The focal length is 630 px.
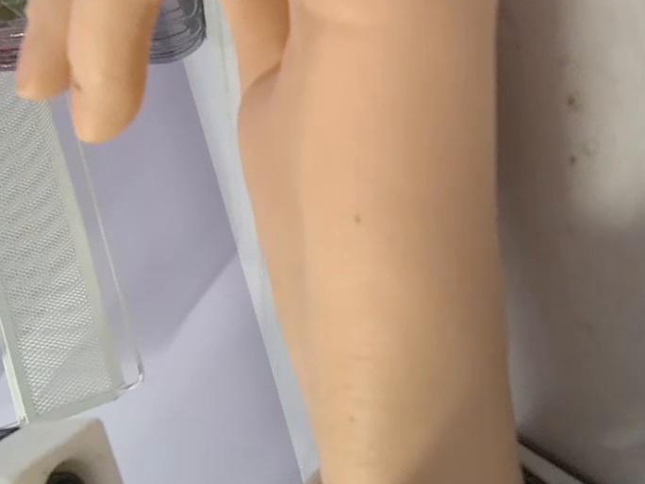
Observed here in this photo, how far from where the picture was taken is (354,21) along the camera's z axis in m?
0.08

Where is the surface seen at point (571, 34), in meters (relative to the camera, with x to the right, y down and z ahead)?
(0.035, -0.027, 0.088)

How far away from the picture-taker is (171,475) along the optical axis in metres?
0.64

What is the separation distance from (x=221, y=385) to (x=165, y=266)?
12.9 cm

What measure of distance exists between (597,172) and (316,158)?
0.04 m

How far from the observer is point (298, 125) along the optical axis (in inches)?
3.71

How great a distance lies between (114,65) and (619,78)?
79mm

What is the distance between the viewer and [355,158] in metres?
0.09

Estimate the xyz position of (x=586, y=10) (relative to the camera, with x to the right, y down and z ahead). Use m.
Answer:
(0.035, -0.028, 0.084)

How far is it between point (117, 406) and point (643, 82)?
2.091 feet

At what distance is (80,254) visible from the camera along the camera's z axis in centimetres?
54.7

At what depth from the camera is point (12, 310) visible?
0.48 metres

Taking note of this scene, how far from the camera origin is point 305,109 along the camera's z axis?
9.1 centimetres

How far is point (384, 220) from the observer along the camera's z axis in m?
0.09

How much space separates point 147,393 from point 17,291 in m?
0.20

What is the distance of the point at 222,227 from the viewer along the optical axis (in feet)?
2.24

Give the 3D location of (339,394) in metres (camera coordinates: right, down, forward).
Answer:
(0.003, 0.023, 0.102)
